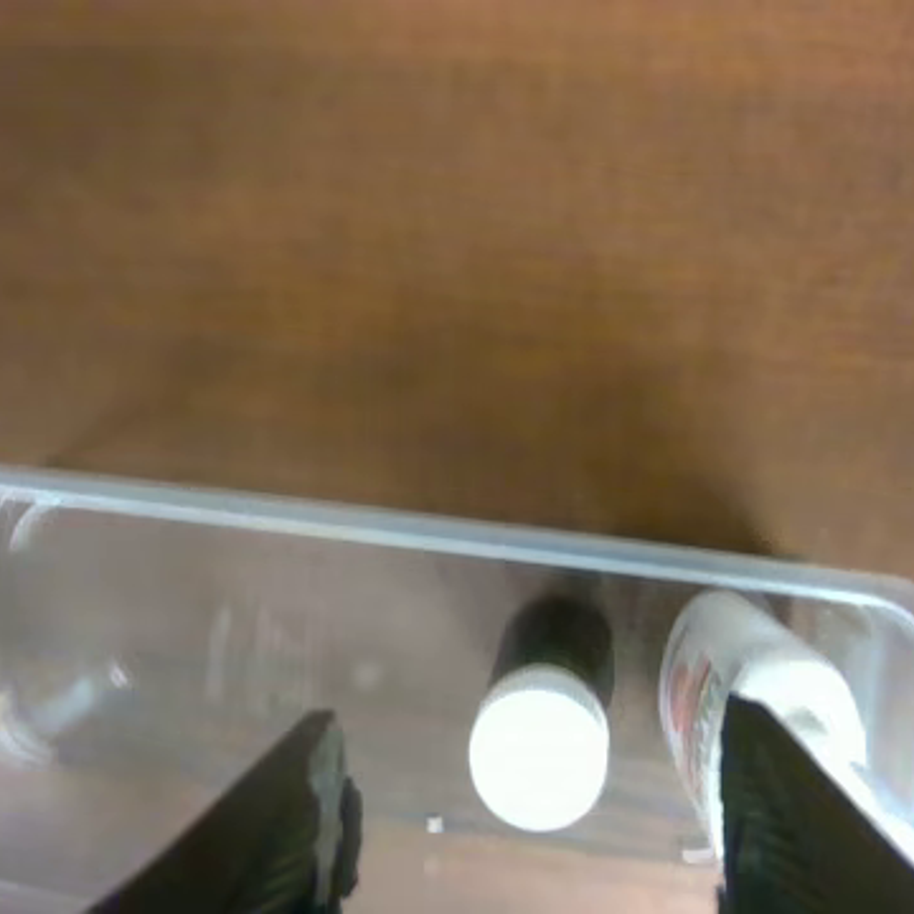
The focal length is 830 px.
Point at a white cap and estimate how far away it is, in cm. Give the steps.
Pixel: (542, 719)
Opposite edges: (539, 666), (539, 831)
Span in pixels = 831 − 666 = 165 px
Real span ≈ 3.5 cm
Distance = focal length × real span / span in pixels = 830 × 3.5 / 165 = 17.6 cm
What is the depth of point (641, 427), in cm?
28.9
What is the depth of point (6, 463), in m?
0.314
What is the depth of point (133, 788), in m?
0.310
